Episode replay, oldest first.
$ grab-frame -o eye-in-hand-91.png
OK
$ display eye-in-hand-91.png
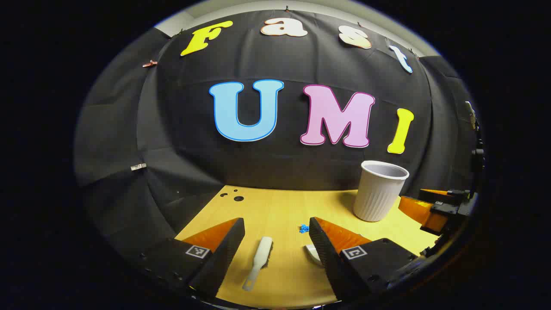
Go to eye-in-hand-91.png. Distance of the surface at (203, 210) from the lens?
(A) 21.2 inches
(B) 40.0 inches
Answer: (A)
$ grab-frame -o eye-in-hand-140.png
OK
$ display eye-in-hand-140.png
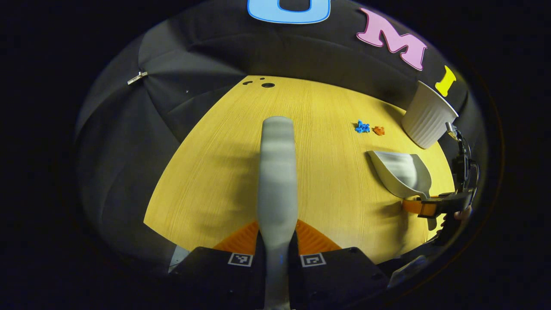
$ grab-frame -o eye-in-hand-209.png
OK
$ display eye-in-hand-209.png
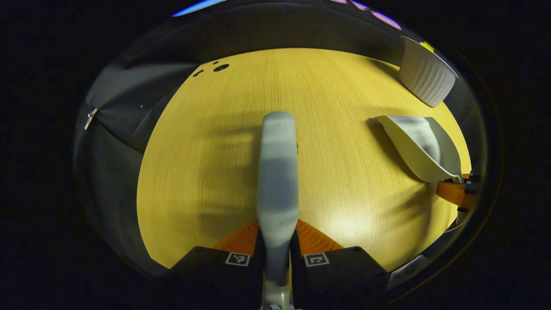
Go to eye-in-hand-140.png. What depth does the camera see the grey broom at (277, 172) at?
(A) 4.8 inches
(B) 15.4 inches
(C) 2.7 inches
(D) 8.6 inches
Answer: (A)
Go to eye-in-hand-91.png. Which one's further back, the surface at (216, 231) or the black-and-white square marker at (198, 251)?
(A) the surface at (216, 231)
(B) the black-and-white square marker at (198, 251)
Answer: (A)
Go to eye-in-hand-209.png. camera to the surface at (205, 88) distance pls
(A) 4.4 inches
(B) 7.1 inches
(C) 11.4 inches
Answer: (C)
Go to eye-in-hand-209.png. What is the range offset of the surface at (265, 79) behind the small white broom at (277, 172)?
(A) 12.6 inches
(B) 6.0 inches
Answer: (B)
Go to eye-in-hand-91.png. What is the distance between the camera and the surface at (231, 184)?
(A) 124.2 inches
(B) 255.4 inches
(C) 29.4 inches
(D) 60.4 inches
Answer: (C)
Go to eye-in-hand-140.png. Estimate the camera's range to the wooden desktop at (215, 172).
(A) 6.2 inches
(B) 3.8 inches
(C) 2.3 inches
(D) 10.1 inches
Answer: (D)
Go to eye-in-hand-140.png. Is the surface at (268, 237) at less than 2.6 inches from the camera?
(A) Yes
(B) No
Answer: (B)
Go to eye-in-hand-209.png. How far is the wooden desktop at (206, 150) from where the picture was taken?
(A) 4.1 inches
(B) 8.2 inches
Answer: (B)
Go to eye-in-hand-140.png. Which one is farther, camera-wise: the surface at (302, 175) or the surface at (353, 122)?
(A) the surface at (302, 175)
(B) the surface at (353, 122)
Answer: (B)
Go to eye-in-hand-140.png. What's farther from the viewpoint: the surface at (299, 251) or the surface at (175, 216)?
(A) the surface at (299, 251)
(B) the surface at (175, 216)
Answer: (B)
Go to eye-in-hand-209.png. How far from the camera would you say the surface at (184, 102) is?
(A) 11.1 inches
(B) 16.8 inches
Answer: (A)
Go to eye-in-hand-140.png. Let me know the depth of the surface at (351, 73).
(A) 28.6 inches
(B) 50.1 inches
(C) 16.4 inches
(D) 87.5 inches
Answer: (C)
